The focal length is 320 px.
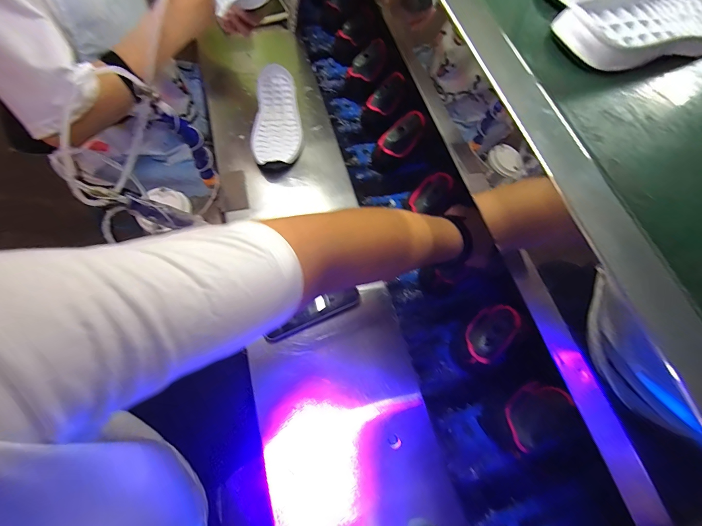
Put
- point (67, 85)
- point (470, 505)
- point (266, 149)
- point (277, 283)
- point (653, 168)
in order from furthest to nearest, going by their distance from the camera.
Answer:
point (266, 149) → point (470, 505) → point (67, 85) → point (653, 168) → point (277, 283)

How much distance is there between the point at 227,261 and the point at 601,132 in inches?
12.55

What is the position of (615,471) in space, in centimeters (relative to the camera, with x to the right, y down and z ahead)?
(37.9, 30.0, 45.8)

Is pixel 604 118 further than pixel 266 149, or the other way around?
pixel 266 149

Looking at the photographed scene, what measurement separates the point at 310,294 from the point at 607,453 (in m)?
0.513

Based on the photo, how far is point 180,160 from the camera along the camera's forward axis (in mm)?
756

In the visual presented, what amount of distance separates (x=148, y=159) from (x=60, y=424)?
727 mm

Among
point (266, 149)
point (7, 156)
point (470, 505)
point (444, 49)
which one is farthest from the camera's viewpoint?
point (7, 156)

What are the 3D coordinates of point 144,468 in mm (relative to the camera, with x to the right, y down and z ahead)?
(-140, 139, 215)

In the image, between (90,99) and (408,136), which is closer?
(90,99)

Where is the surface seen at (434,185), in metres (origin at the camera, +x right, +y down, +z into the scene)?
(0.159, -0.148, 0.605)

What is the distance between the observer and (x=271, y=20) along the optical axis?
813 mm

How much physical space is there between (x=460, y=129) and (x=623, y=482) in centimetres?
87.4

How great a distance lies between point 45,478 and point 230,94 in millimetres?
802

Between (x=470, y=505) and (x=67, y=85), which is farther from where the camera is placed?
(x=470, y=505)

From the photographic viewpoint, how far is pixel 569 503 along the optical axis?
0.473 metres

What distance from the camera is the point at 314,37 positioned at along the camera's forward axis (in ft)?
2.878

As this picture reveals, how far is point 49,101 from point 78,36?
0.159m

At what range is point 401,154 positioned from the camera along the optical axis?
66.8cm

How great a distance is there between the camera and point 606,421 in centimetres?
47.3

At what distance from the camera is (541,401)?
457 mm

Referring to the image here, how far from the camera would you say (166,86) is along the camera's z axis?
667mm

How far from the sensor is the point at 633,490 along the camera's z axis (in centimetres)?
44.9
